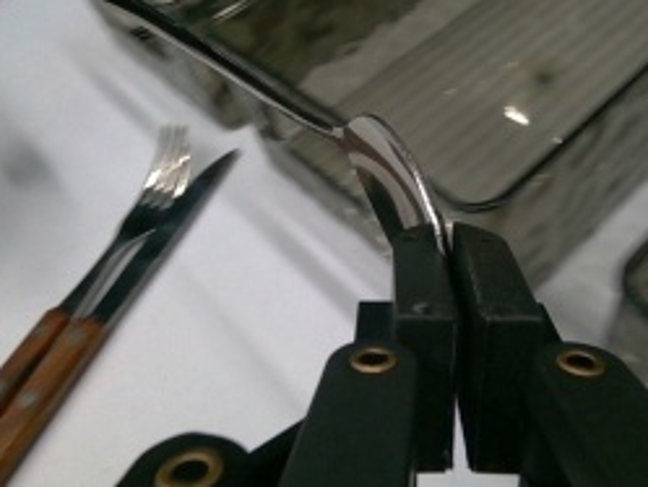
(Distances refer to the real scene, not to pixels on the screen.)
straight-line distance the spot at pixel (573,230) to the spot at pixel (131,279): 189 millimetres
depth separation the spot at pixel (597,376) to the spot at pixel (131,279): 199 millimetres
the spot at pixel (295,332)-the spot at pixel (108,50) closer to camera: The spot at pixel (295,332)
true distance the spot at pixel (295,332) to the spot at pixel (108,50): 272 millimetres
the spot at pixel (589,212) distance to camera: 202 millimetres
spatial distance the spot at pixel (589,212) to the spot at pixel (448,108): 105 millimetres
